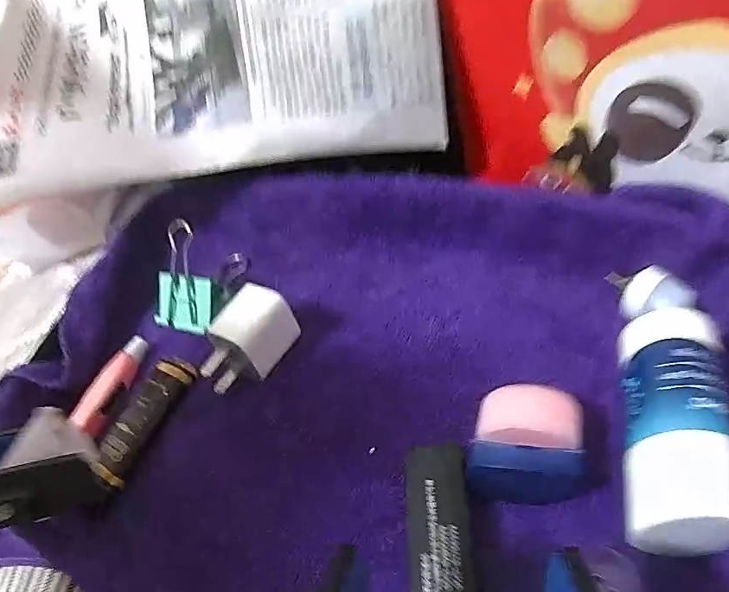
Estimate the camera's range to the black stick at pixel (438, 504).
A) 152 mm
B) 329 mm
A
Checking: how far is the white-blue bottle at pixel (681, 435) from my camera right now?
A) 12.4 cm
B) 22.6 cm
A
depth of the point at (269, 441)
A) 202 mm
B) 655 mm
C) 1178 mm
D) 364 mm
A
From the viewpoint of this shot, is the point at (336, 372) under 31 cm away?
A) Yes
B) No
A
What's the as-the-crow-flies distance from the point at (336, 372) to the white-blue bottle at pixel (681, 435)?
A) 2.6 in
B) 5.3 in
B
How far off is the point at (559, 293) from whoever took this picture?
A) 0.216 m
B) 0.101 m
A
